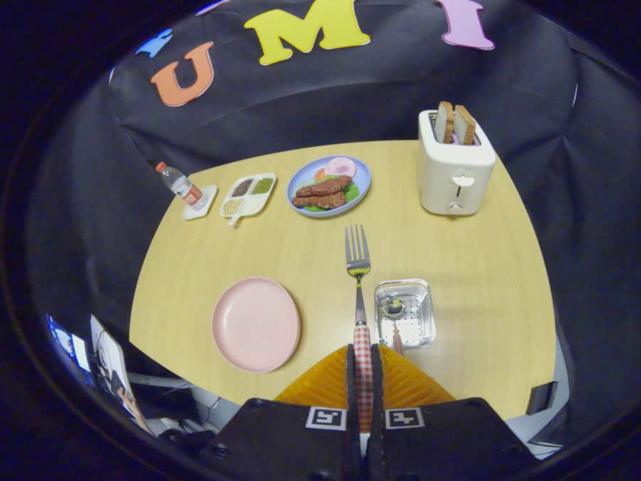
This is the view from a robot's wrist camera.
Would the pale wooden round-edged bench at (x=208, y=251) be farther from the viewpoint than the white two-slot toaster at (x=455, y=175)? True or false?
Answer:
true
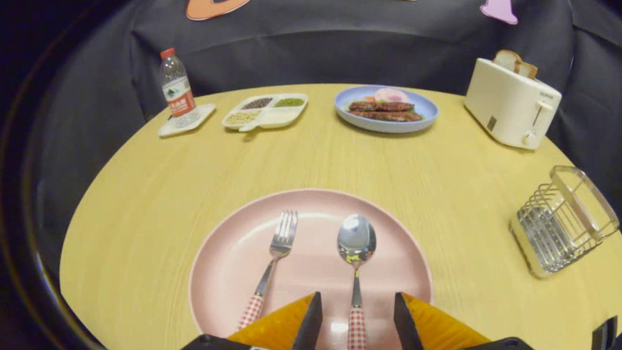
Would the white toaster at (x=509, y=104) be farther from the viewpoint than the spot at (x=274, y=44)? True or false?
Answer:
false
